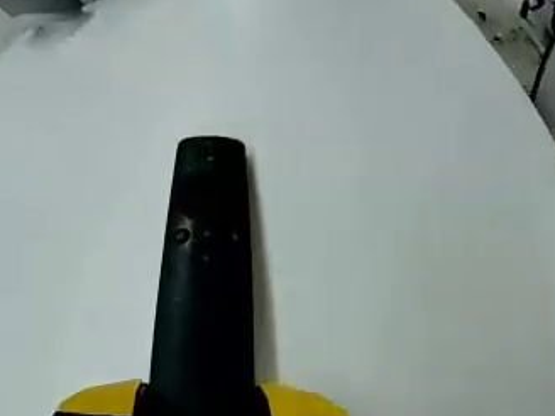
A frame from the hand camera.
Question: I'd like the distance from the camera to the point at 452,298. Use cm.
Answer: 15.6

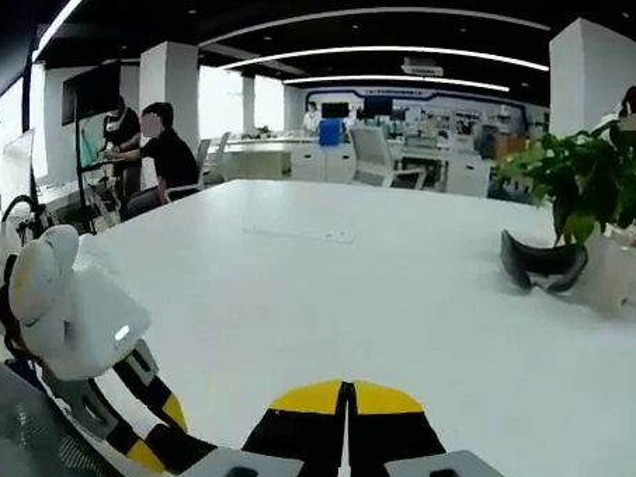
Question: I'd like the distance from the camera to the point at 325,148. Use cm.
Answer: 288.1

